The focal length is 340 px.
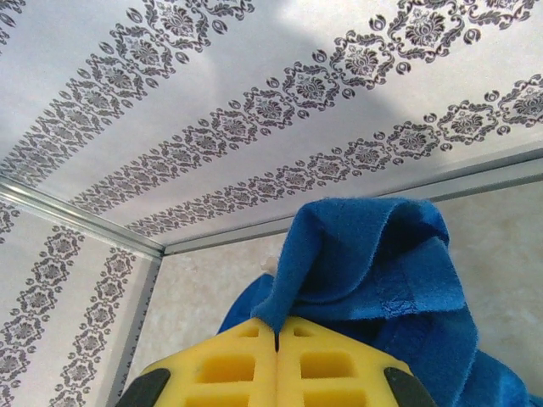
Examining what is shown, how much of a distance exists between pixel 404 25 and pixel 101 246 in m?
0.76

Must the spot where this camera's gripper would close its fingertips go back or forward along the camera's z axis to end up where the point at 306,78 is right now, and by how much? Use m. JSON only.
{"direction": "forward", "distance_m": 0.253}

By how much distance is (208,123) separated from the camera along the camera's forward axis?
431 mm

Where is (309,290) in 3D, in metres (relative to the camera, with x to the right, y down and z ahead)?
(0.011, 0.024, 0.095)

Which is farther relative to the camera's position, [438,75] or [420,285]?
[438,75]

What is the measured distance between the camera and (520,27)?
0.877 ft

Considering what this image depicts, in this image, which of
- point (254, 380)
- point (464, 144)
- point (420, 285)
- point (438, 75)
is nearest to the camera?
point (254, 380)

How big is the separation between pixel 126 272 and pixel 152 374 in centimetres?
83.8

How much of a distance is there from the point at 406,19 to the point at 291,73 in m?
0.12

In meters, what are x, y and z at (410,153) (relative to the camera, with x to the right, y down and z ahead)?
(0.175, -0.067, 0.419)

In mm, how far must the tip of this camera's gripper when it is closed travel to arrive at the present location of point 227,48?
307

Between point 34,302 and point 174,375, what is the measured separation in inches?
30.50

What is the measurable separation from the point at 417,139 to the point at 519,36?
14.0 centimetres

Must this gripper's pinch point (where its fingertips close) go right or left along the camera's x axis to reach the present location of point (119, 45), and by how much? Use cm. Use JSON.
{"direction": "left", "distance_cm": 16.0}

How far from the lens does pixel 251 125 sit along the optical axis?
1.384 feet

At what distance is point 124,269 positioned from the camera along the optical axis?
81.5 cm

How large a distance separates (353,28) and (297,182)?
0.26 m

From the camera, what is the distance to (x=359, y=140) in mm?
413

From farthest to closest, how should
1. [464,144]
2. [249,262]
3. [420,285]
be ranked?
[249,262], [464,144], [420,285]

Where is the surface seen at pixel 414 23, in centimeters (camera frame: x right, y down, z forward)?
(12.0, -15.5, 27.8)

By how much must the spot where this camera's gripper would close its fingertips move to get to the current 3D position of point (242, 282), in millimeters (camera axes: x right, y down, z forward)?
(-53, 99, 500)

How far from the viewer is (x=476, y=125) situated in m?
0.36

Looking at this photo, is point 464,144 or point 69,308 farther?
point 69,308

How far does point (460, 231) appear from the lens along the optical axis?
0.39 meters

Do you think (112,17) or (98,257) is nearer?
(112,17)

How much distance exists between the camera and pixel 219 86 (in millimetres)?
374

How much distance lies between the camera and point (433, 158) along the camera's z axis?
1.371 feet
